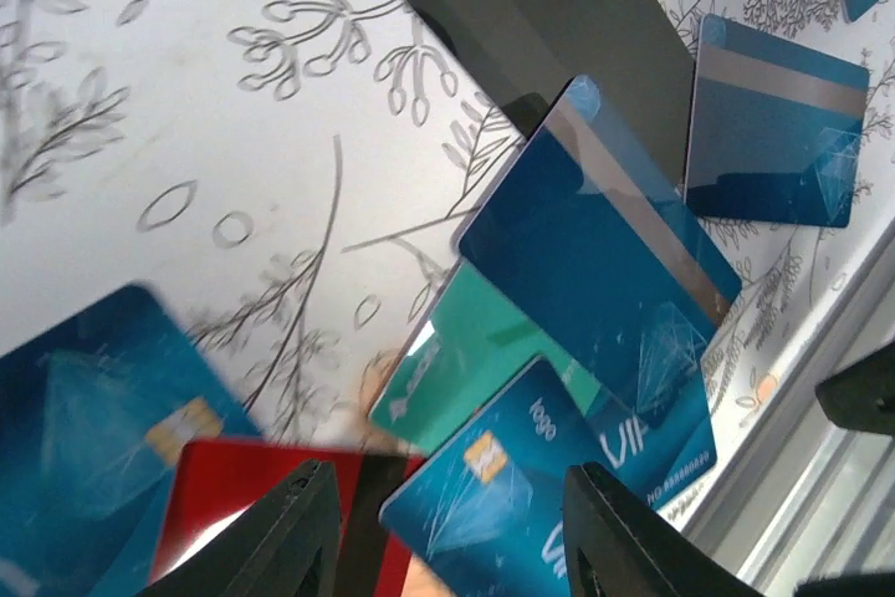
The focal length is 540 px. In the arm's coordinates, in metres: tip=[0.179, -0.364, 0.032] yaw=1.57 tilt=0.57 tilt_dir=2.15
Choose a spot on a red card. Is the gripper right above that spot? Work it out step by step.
Red card: at (230, 469)
Where the gripper would land: (397, 439)
Gap right in the image ≈ -0.035 m
Gap up in the image ≈ 0.001 m
Image right, in the arm's axes = (cos(yaw), sin(yaw)) = (cos(1.57), sin(1.57)) = (0.001, 1.000)
Image up, in the arm's axes = (-sin(yaw), cos(yaw)) = (-1.000, 0.001)
Move = gap right * image right + gap up * image up = -0.035 * (0.001, 1.000) + 0.001 * (-1.000, 0.001) = (-0.001, -0.035) m
New position = tip + move = (0.179, -0.364) + (-0.001, -0.035) = (0.178, -0.399) m
Length of the move = sqrt((-0.001)^2 + (-0.035)^2) = 0.035 m
Lined up (within 0.02 m)? 0.035 >= 0.02, so no
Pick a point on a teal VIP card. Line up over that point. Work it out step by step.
Teal VIP card: at (479, 338)
Where the gripper would land: (397, 439)
Gap right in the image ≈ 0.021 m
Gap up in the image ≈ 0.020 m
Image right, in the arm's axes = (cos(yaw), sin(yaw)) = (cos(1.57), sin(1.57)) = (0.001, 1.000)
Image up, in the arm's axes = (-sin(yaw), cos(yaw)) = (-1.000, 0.001)
Move = gap right * image right + gap up * image up = 0.021 * (0.001, 1.000) + 0.020 * (-1.000, 0.001) = (-0.020, 0.021) m
New position = tip + move = (0.179, -0.364) + (-0.020, 0.021) = (0.159, -0.343) m
Length of the move = sqrt((-0.020)^2 + 0.021^2) = 0.029 m
Lined up to begin with (within 0.02 m)? 0.029 >= 0.02, so no
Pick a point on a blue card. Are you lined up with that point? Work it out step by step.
Blue card: at (780, 93)
Where the gripper would land: (397, 439)
Gap right in the image ≈ 0.126 m
Gap up in the image ≈ 0.084 m
Image right, in the arm's axes = (cos(yaw), sin(yaw)) = (cos(1.57), sin(1.57)) = (0.001, 1.000)
Image up, in the arm's axes = (-sin(yaw), cos(yaw)) = (-1.000, 0.001)
Move = gap right * image right + gap up * image up = 0.126 * (0.001, 1.000) + 0.084 * (-1.000, 0.001) = (-0.084, 0.126) m
New position = tip + move = (0.179, -0.364) + (-0.084, 0.126) = (0.095, -0.238) m
Length of the move = sqrt((-0.084)^2 + 0.126^2) = 0.151 m
Lined up (within 0.02 m)? 0.151 >= 0.02, so no
